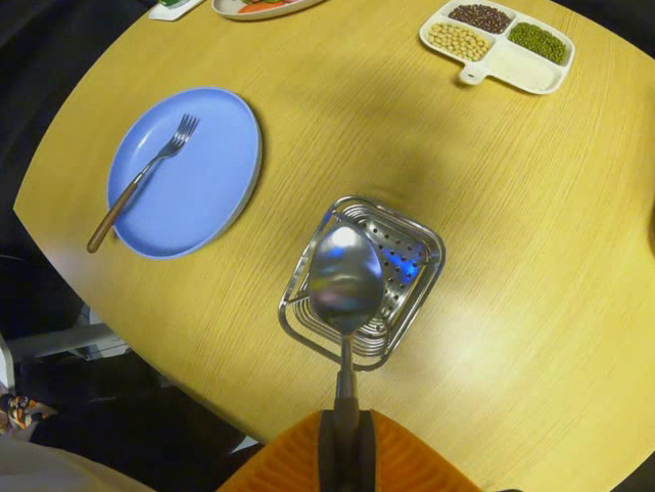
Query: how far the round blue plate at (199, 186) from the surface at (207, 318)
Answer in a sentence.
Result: Measured in 3D, the distance from the round blue plate at (199, 186) to the surface at (207, 318) is 15.2 cm.
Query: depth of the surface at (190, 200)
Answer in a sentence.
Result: From the lens, the surface at (190, 200) is about 32.4 cm away.
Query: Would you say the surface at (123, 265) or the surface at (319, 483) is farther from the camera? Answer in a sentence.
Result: From the camera's viewpoint, the farther of the surface at (123, 265) and the surface at (319, 483) is the surface at (123, 265).
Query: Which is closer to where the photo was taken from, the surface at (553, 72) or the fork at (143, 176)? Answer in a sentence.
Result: In this photo, of the surface at (553, 72) and the fork at (143, 176), the one closer to the camera is the surface at (553, 72).
